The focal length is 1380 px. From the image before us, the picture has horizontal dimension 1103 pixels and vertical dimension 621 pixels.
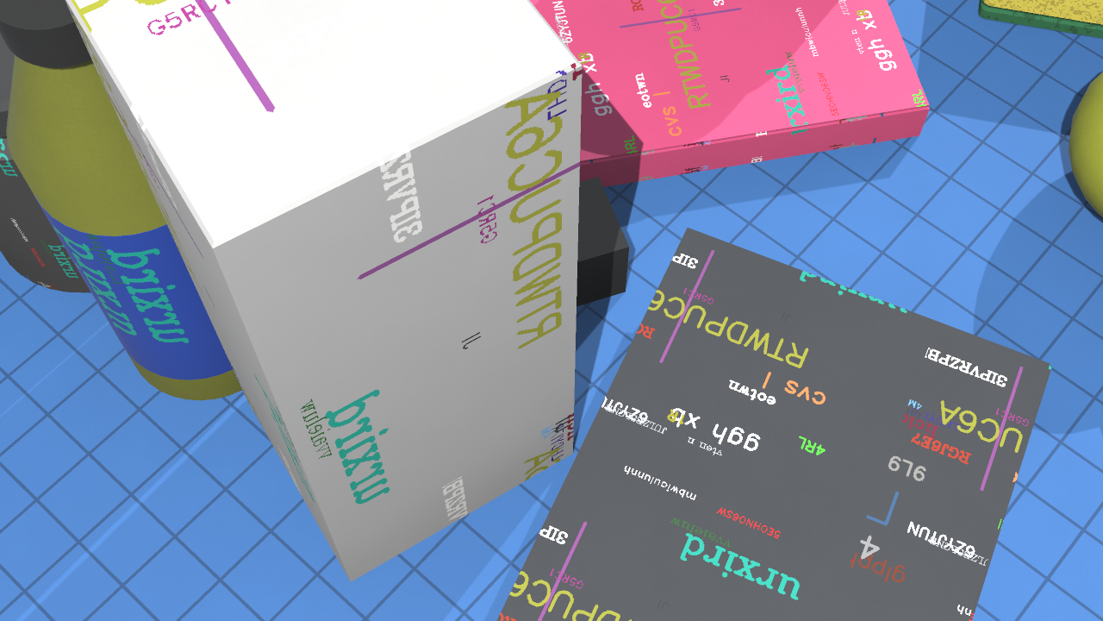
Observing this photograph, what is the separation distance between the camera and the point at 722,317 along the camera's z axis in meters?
0.432

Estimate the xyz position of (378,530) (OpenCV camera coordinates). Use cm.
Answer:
(-4.9, 6.3, 39.4)

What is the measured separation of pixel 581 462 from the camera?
40.9 centimetres

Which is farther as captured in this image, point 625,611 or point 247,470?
point 247,470

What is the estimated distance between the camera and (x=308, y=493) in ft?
1.235

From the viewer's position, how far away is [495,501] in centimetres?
42.7

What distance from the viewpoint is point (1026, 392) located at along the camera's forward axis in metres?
0.419

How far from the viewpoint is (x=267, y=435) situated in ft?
1.433

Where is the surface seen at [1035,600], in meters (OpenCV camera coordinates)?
(0.144, 0.086, 0.411)

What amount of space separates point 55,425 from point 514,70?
244 millimetres

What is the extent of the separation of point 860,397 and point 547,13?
18.4 cm

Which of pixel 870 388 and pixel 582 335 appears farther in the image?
pixel 582 335

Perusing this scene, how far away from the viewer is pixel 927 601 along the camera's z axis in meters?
0.388

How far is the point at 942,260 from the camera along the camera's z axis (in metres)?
0.468

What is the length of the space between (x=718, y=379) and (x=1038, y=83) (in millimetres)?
185

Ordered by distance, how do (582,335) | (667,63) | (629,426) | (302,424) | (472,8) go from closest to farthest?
(472,8), (302,424), (629,426), (582,335), (667,63)

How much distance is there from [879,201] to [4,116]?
283 millimetres

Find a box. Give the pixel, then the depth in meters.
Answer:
(370, 235), 0.273 meters
